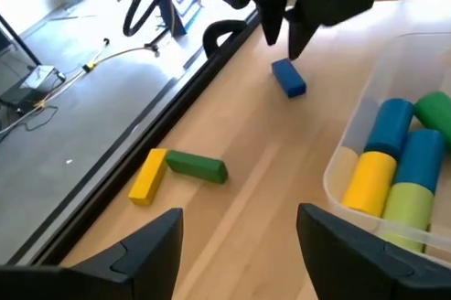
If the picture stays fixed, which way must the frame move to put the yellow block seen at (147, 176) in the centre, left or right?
left
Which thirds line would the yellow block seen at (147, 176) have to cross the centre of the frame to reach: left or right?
right
